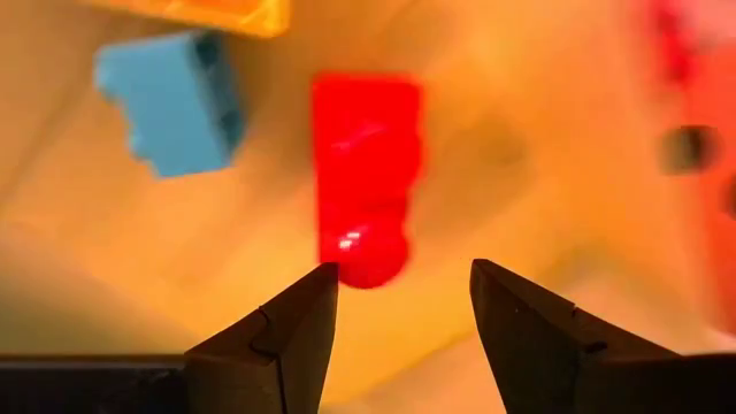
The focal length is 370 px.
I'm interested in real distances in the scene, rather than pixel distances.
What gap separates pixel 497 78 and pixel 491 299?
7.5 cm

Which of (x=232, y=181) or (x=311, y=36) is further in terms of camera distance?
(x=232, y=181)

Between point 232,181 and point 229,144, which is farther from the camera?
point 232,181

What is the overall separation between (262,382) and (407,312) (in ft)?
0.438

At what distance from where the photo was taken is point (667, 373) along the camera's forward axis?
0.044m

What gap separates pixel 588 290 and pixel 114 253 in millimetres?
215

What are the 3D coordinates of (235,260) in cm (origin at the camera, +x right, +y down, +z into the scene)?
(-5.6, 2.0, 15.3)

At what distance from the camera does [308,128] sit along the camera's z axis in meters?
0.127

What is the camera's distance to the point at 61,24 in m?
0.104

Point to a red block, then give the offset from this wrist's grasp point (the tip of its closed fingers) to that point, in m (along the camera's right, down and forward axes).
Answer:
(362, 173), offset (-0.012, -0.029, -0.010)

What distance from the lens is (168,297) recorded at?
6.31 inches

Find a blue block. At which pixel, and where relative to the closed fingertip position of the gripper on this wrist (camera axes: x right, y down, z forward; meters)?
[173,104], offset (-0.056, -0.044, -0.024)

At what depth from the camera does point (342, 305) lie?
173 millimetres

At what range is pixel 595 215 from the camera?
0.159 metres

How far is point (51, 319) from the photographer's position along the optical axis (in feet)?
0.524

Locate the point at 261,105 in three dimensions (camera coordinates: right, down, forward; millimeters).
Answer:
(-36, -34, 121)

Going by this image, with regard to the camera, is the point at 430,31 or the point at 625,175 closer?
the point at 430,31

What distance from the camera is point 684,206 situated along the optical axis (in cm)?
16.2

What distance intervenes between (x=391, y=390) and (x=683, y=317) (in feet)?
0.551
